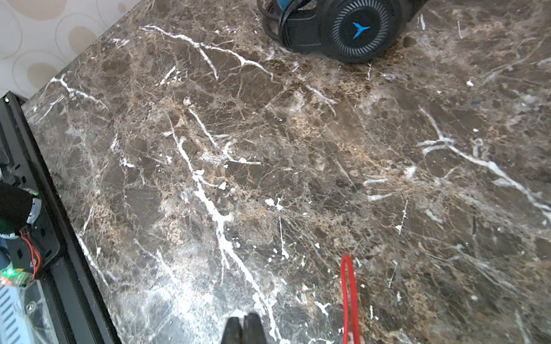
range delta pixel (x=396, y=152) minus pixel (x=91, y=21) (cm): -21.8
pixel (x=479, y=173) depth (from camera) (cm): 26.9
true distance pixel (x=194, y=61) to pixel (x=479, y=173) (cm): 39.0
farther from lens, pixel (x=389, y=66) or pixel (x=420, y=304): pixel (x=389, y=66)
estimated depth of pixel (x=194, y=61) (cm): 40.0
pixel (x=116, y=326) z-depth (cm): 25.0
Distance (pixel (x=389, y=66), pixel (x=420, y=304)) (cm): 25.4
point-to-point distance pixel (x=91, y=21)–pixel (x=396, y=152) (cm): 63.7
